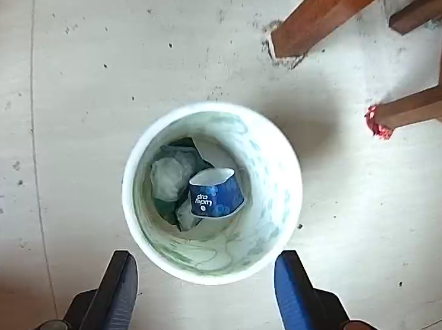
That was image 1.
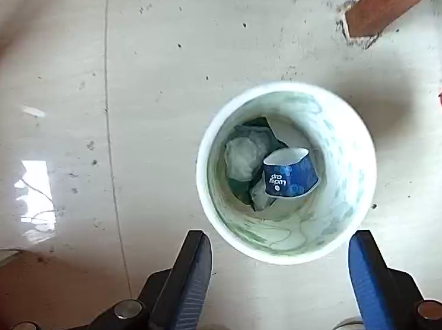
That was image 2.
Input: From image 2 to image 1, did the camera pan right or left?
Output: right
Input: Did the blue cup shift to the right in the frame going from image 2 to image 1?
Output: no
